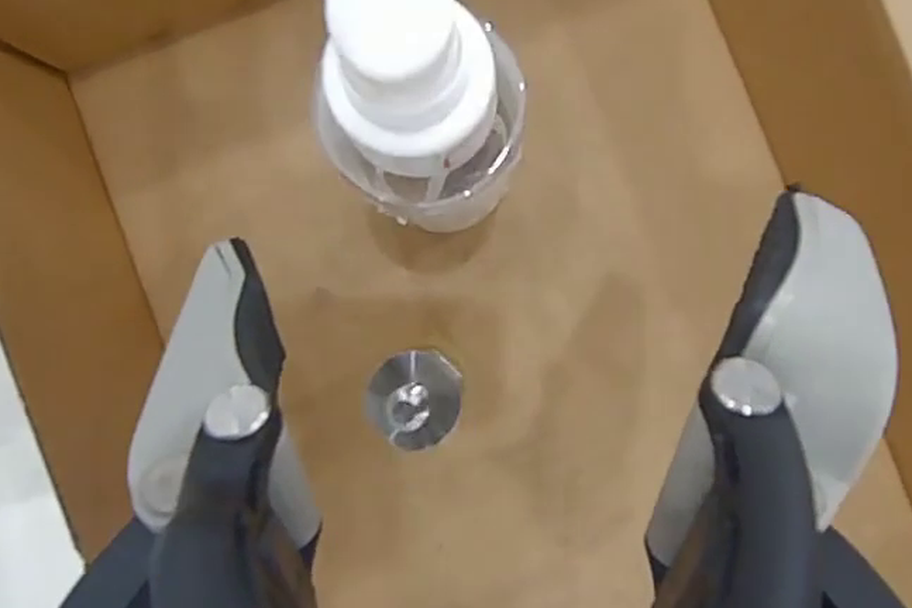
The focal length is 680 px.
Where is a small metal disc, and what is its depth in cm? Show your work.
Location: (409, 402)
Opposite edges: (415, 350), (415, 450)
Size in pixels = 450 - 350 = 100 px
True size ≈ 3.1 cm
Distance = focal length * true size / size in pixels = 680 * 3.1 / 100 = 21.1 cm
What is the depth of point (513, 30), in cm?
21.7
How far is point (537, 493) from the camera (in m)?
0.210
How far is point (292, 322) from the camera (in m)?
0.209
